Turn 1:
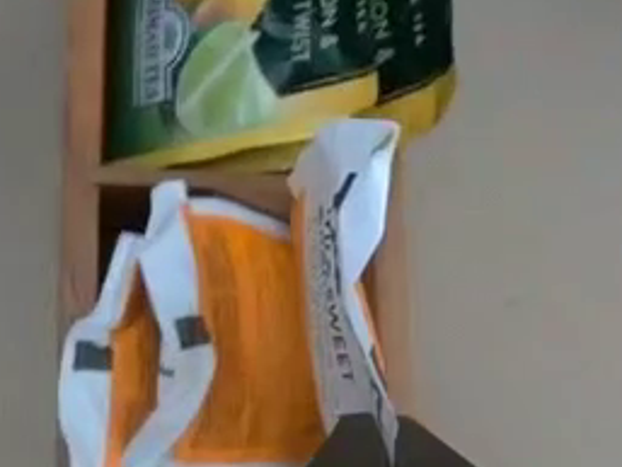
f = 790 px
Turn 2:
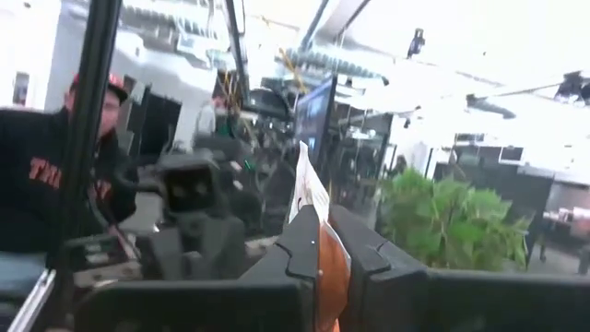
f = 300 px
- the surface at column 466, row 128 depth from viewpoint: 180 inches
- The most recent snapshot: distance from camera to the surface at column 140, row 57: 185 inches
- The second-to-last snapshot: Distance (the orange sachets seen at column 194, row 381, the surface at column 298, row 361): 1 inch
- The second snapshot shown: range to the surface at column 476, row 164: 179 inches
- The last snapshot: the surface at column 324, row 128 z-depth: 37 inches
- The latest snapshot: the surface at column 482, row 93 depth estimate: 170 inches
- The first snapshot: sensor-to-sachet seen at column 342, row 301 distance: 5 inches
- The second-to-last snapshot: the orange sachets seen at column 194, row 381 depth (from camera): 6 inches
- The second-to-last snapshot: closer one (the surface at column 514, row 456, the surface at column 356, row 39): the surface at column 356, row 39
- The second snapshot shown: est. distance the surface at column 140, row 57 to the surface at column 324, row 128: 190 inches
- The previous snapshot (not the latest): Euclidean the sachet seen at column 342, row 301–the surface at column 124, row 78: 4 inches
